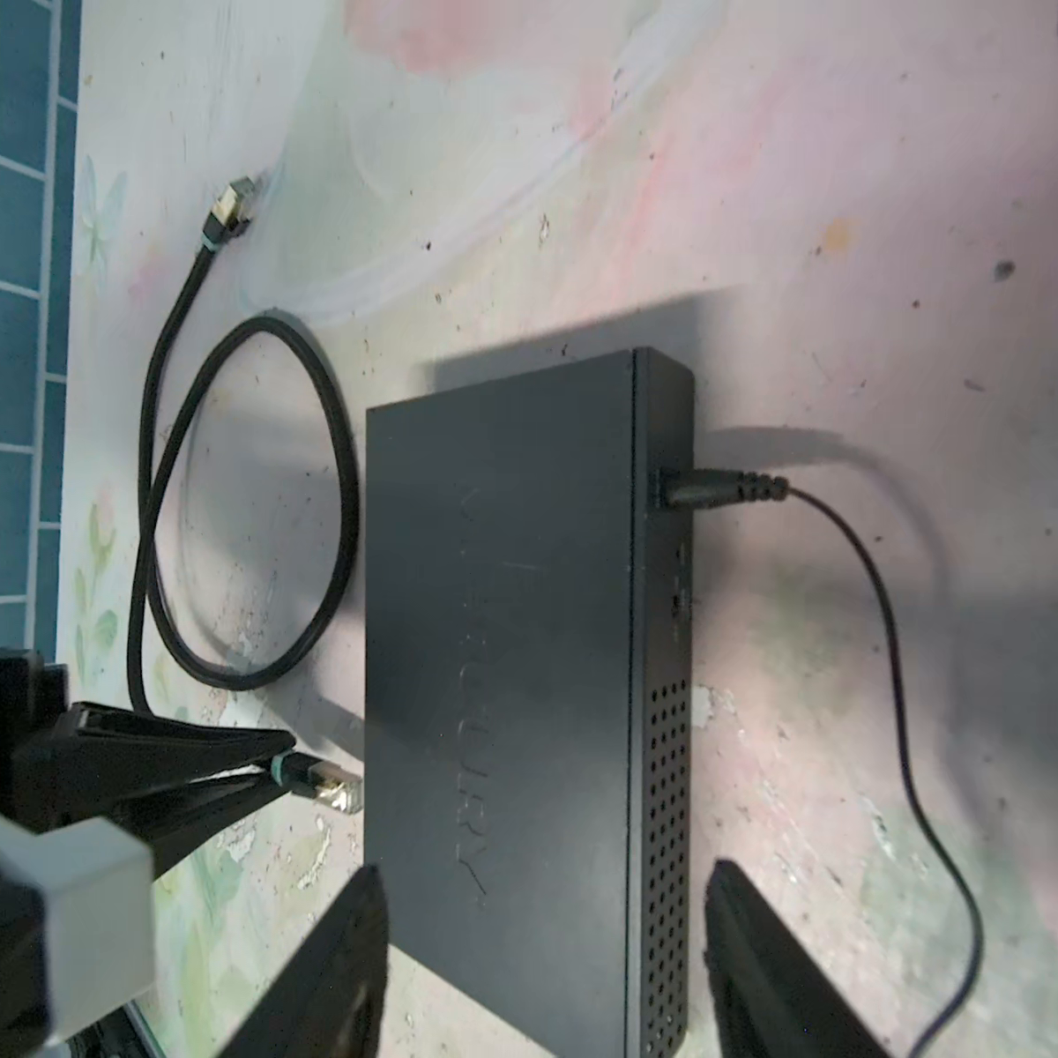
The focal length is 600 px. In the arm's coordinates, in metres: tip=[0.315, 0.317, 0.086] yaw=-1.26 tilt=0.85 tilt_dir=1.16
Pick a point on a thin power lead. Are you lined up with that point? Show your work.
Thin power lead: at (711, 486)
Spot straight below the gripper: (714, 782)
Error right in the image: about 0.008 m
Error up in the image: about 0.066 m
Image right, in the arm's axes = (cos(yaw), sin(yaw)) = (cos(-1.26), sin(-1.26)) = (0.306, -0.952)
Image up, in the arm's axes = (-sin(yaw), cos(yaw)) = (0.952, 0.306)
Move = error right * image right + error up * image up = 0.008 * (0.306, -0.952) + 0.066 * (0.952, 0.306) = (0.065, 0.013) m
Target = tip + move = (0.315, 0.317) + (0.065, 0.013) = (0.380, 0.330) m
Length of the move = sqrt(0.065^2 + 0.013^2) = 0.066 m
Lined up (within 0.02 m)? 0.066 >= 0.02, so no
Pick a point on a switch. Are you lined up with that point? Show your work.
Switch: at (502, 642)
Spot straight below the gripper: (714, 782)
Error right in the image: about -0.046 m
Error up in the image: about 0.031 m
Image right, in the arm's axes = (cos(yaw), sin(yaw)) = (cos(-1.26), sin(-1.26)) = (0.306, -0.952)
Image up, in the arm's axes = (-sin(yaw), cos(yaw)) = (0.952, 0.306)
Move = error right * image right + error up * image up = -0.046 * (0.306, -0.952) + 0.031 * (0.952, 0.306) = (0.015, 0.053) m
Target = tip + move = (0.315, 0.317) + (0.015, 0.053) = (0.330, 0.370) m
Length of the move = sqrt(0.015^2 + 0.053^2) = 0.055 m
Lined up (within 0.02 m)? 0.055 >= 0.02, so no
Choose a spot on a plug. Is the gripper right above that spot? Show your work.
Plug: at (331, 787)
Spot straight below the gripper: (714, 782)
Error right in the image: about -0.139 m
Error up in the image: about -0.025 m
Image right, in the arm's axes = (cos(yaw), sin(yaw)) = (cos(-1.26), sin(-1.26)) = (0.306, -0.952)
Image up, in the arm's axes = (-sin(yaw), cos(yaw)) = (0.952, 0.306)
Move = error right * image right + error up * image up = -0.139 * (0.306, -0.952) + (-0.025) * (0.952, 0.306) = (-0.066, 0.125) m
Target = tip + move = (0.315, 0.317) + (-0.066, 0.125) = (0.249, 0.442) m
Length of the move = sqrt((-0.066)^2 + 0.125^2) = 0.141 m
Lined up (within 0.02 m)? 0.141 >= 0.02, so no
